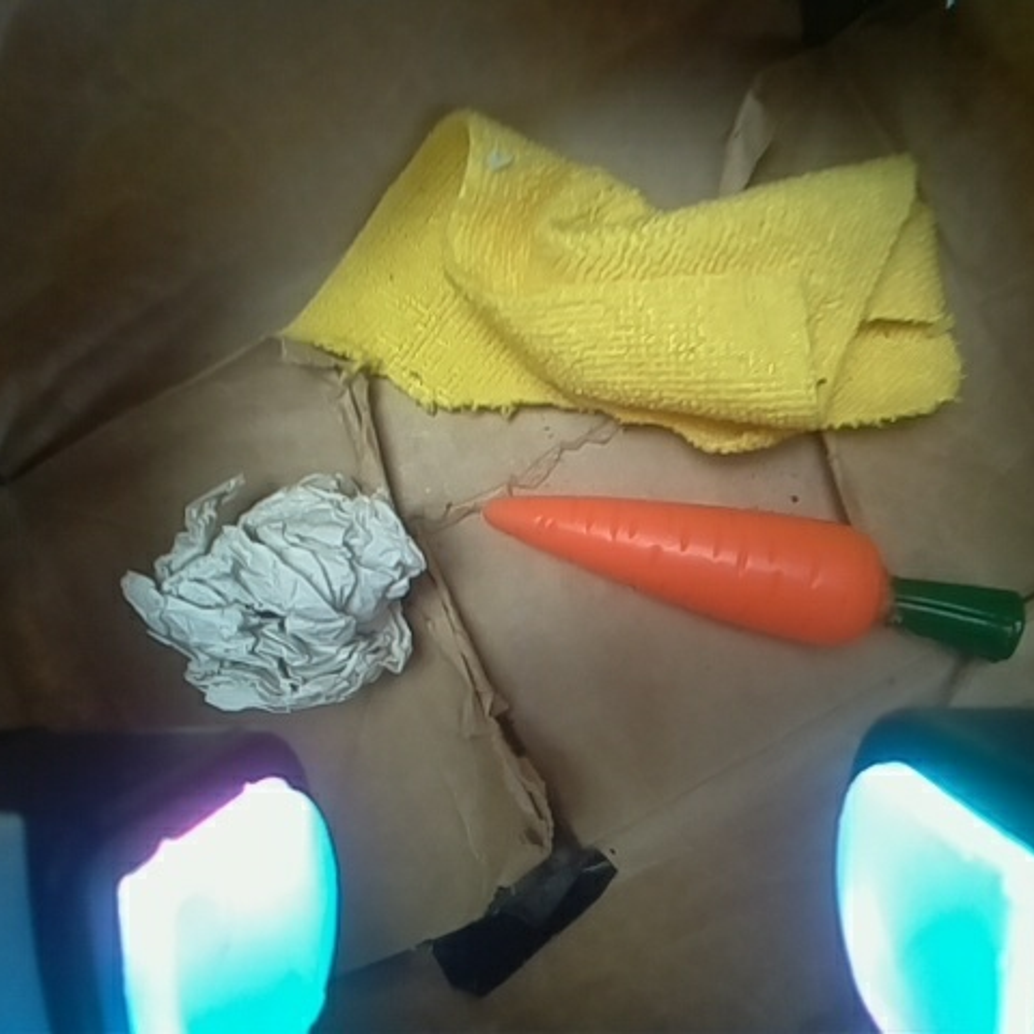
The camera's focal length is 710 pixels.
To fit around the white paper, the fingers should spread 5.7 cm.
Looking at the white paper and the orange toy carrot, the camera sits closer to the white paper.
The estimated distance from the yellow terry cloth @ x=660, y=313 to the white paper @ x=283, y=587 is 9.9 cm.
